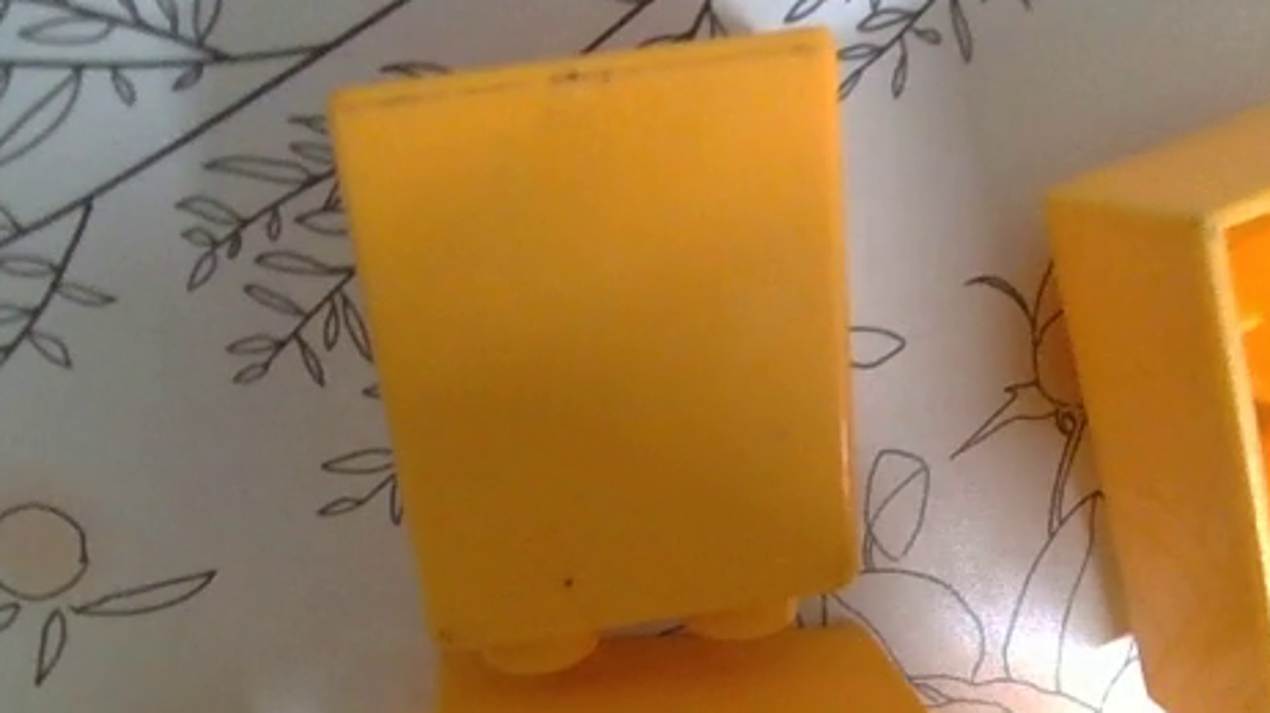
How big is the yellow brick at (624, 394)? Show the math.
Physical size ≈ 3.8 cm
Edge pixels: (579, 57), (654, 617)
Size in pixels = √((654 − 579)² + (617 − 57)²) = 565 px
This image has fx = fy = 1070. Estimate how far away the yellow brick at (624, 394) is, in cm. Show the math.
Depth = focal length × physical size / size in pixels = 1070 × 3.8 / 565 = 7.2 cm
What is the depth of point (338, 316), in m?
0.082
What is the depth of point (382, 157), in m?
0.065
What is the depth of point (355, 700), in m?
0.093
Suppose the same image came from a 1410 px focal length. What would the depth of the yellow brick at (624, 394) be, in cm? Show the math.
Depth = focal length × physical size / size in pixels = 1410 × 3.8 / 565 = 9.5 cm
